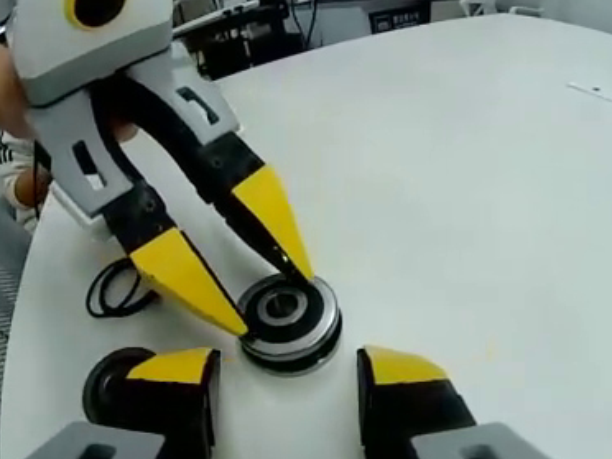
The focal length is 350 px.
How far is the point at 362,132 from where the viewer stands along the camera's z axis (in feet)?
0.93

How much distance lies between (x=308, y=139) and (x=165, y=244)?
20.1cm

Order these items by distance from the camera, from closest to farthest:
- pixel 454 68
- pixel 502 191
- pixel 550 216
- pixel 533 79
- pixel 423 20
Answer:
pixel 550 216, pixel 502 191, pixel 533 79, pixel 454 68, pixel 423 20

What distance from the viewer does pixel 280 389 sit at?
125 millimetres

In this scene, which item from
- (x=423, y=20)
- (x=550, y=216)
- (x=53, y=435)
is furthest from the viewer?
(x=423, y=20)

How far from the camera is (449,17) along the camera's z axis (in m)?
1.89

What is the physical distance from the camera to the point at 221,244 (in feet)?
0.66

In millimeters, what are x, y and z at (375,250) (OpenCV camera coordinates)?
(35, 11, 175)

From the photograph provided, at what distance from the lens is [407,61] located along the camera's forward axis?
440 mm

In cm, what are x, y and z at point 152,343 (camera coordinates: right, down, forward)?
(-7.2, 5.7, 15.0)

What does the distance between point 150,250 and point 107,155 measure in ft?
0.14

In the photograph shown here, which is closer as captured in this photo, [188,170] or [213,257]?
[188,170]

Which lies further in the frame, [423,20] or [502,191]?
[423,20]

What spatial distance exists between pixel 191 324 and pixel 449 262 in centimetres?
12.6

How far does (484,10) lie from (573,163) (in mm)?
2421

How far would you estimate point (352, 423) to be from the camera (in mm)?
109

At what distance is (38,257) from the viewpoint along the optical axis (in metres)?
0.22

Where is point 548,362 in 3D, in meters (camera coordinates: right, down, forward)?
(0.095, 0.055, 0.105)

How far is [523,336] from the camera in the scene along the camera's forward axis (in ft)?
0.39

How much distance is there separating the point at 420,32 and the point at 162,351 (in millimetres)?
730

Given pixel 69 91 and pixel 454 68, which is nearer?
pixel 69 91

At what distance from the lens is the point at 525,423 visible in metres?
0.09

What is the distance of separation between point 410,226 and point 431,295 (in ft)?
0.16
